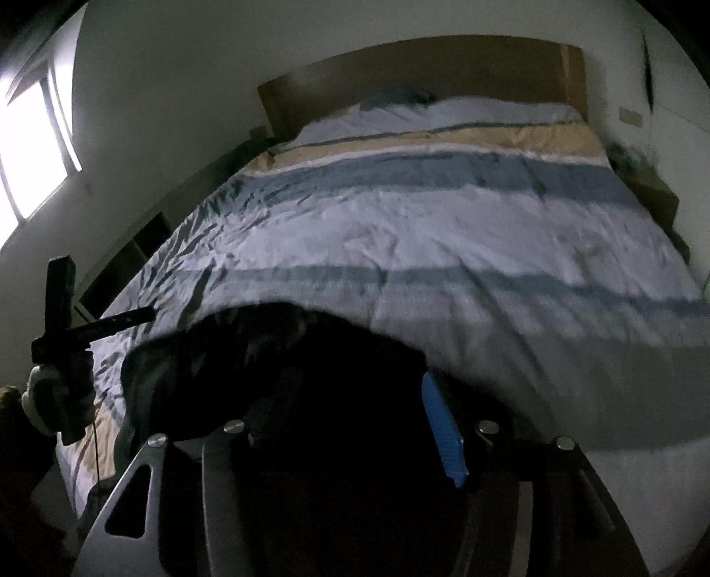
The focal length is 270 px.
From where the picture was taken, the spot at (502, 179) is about 595 millimeters away.
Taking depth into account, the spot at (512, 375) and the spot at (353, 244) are 379 millimeters apart.
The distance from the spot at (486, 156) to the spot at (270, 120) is 1402 millimeters.
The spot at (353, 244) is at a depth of 534 millimeters.
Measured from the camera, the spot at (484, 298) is 359 millimeters away.
